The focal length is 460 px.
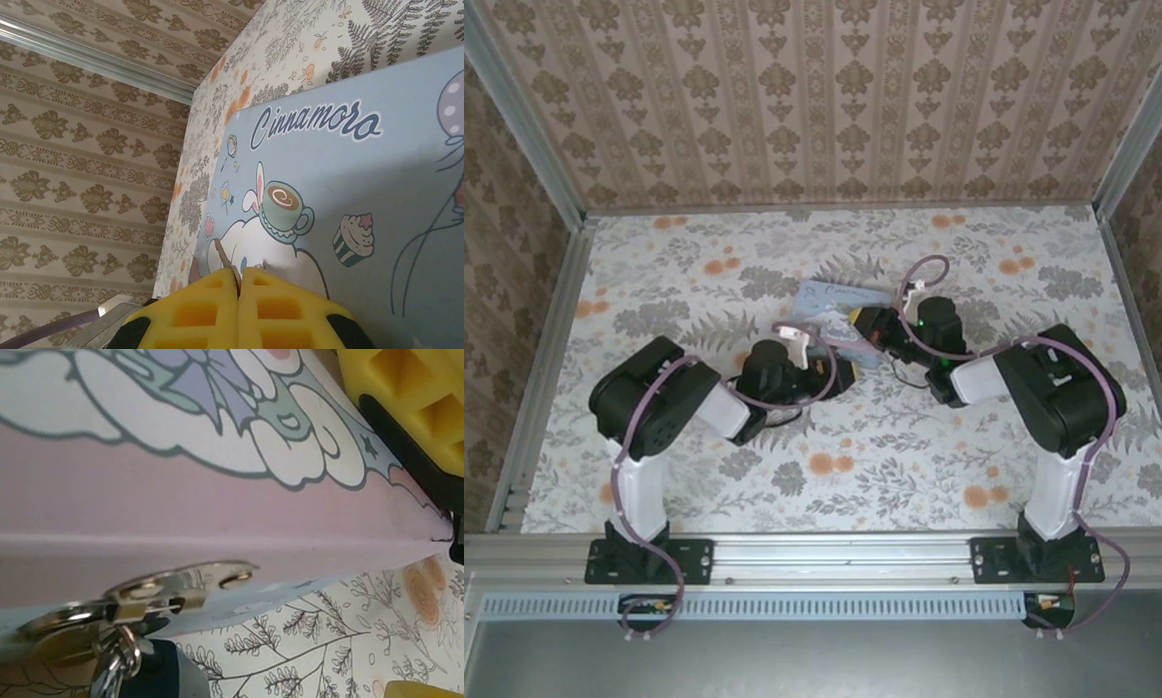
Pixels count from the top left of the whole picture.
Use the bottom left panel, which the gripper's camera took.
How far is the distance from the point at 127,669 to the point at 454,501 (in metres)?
0.08

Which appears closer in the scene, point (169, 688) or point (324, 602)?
point (169, 688)

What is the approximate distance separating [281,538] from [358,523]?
0.02 m

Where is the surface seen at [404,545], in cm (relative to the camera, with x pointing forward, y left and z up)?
(9.1, -3.5, -0.5)

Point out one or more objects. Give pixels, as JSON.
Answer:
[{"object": "tin", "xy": [167, 506]}]

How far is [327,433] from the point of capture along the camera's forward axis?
82 mm

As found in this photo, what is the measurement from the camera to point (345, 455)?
0.08 metres

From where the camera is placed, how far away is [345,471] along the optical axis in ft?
0.27

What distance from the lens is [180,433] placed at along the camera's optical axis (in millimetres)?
55

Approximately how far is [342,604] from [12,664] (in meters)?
0.14

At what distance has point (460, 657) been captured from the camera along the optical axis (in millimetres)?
271

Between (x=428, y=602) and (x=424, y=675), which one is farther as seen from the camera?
(x=428, y=602)

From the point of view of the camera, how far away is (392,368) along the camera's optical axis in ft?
0.29

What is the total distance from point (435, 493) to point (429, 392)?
27 millimetres

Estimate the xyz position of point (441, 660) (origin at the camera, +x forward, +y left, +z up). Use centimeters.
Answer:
(25.0, -11.8, -7.7)

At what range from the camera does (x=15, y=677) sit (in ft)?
0.33

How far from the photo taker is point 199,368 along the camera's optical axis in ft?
0.21

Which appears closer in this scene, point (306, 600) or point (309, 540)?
point (309, 540)
